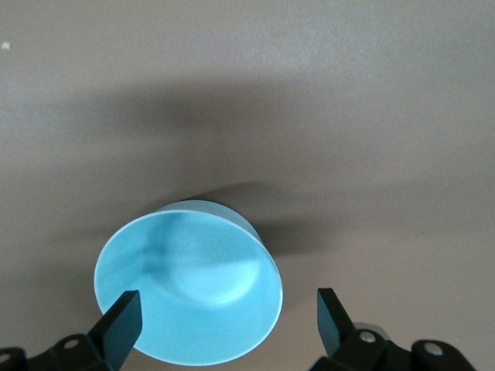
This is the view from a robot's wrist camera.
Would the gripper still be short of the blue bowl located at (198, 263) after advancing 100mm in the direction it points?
Nope.
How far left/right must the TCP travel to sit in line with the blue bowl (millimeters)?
29 left
